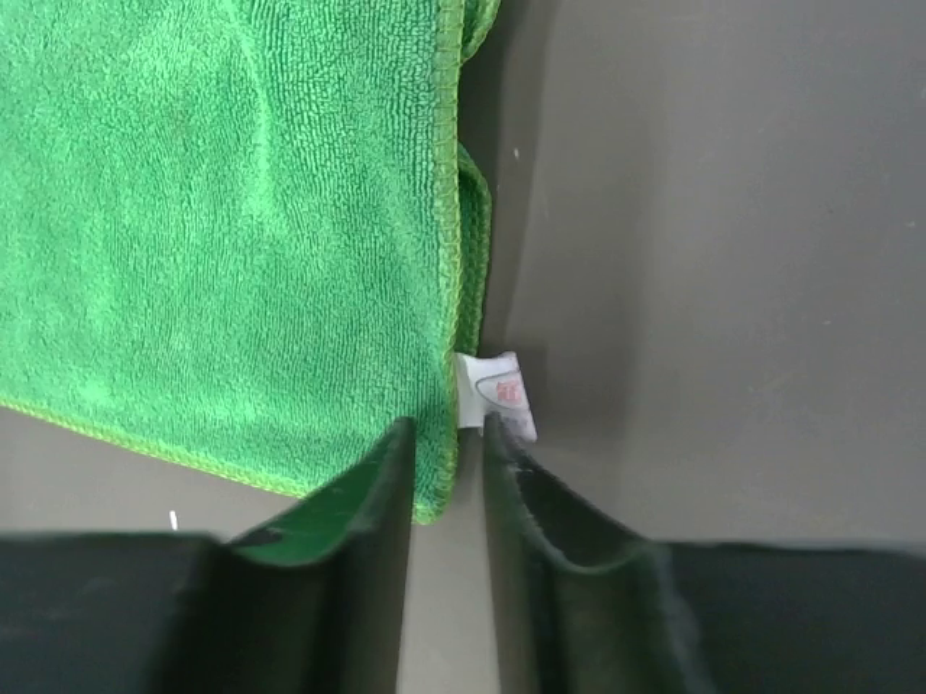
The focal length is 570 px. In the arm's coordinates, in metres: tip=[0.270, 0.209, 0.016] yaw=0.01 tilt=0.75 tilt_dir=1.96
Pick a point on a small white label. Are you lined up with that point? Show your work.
Small white label: at (489, 383)
Spot straight below the gripper: (448, 428)
Error right in the image ≈ 0.011 m
Error up in the image ≈ 0.013 m
Image right, in the arm's axes = (cos(yaw), sin(yaw)) = (cos(0.01), sin(0.01)) = (1.000, 0.010)
Image up, in the arm's axes = (-sin(yaw), cos(yaw)) = (-0.010, 1.000)
Move = error right × image right + error up × image up = 0.011 × (1.000, 0.010) + 0.013 × (-0.010, 1.000) = (0.011, 0.013) m
New position = tip + move = (0.270, 0.209) + (0.011, 0.013) = (0.281, 0.222) m
Length of the move = √(0.011² + 0.013²) = 0.017 m
Lined up (within 0.02 m)? 0.017 < 0.02, so yes
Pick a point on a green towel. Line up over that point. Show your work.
Green towel: at (246, 206)
Spot straight below the gripper: (448, 428)
Error right in the image ≈ -0.057 m
Error up in the image ≈ 0.057 m
Image right, in the arm's axes = (cos(yaw), sin(yaw)) = (cos(0.01), sin(0.01)) = (1.000, 0.010)
Image up, in the arm's axes = (-sin(yaw), cos(yaw)) = (-0.010, 1.000)
Move = error right × image right + error up × image up = -0.057 × (1.000, 0.010) + 0.057 × (-0.010, 1.000) = (-0.058, 0.056) m
New position = tip + move = (0.270, 0.209) + (-0.058, 0.056) = (0.212, 0.265) m
Length of the move = √((-0.058)² + 0.056²) = 0.081 m
Already lined up (within 0.02 m)? 0.081 ≥ 0.02, so no
